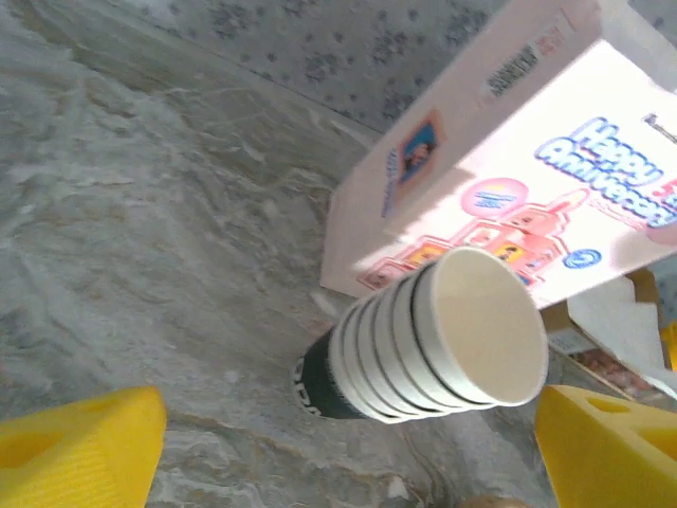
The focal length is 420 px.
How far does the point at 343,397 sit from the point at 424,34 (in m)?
0.409

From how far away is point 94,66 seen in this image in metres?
0.396

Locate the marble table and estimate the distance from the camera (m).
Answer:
[138, 233], 0.350 m

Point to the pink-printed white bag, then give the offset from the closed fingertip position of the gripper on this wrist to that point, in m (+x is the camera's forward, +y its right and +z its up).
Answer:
(508,180), offset (0.183, 0.109, 0.085)

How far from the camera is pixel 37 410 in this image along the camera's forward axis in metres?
0.268

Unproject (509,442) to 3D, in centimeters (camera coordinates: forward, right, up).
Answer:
(45.3, 18.2, -20.7)

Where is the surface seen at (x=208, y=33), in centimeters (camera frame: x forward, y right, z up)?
(48.2, -15.8, 25.9)

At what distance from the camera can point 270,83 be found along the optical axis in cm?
51.1

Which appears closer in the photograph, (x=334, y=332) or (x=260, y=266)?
(x=334, y=332)

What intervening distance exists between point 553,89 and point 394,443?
318 mm

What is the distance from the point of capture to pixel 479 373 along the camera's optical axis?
0.799 feet

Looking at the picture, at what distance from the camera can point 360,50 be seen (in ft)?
1.615

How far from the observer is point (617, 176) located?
10.53 inches

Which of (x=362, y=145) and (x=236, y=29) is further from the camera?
(x=362, y=145)

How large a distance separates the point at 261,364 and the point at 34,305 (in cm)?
17.2

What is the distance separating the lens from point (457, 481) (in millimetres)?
401

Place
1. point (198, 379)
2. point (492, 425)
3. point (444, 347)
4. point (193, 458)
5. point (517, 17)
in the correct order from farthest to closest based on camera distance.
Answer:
point (492, 425) > point (198, 379) > point (193, 458) > point (517, 17) > point (444, 347)

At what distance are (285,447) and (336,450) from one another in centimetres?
4.8

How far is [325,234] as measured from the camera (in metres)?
0.450
